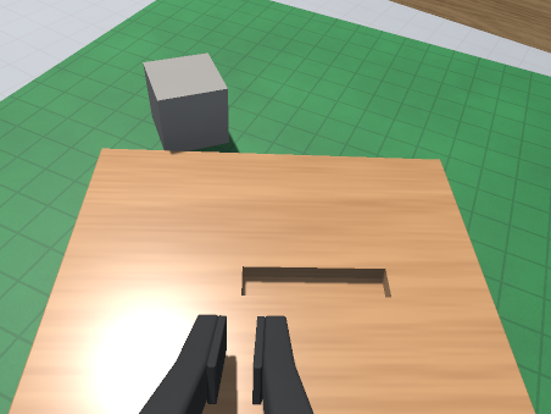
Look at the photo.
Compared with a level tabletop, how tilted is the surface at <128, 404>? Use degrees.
about 0°

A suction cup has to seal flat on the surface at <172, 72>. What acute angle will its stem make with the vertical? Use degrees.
about 0°

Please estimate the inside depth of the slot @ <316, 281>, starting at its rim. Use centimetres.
about 0.7 centimetres

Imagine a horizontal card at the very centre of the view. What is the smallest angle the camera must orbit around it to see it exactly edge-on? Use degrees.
about 48°

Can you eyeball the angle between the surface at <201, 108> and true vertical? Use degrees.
about 0°

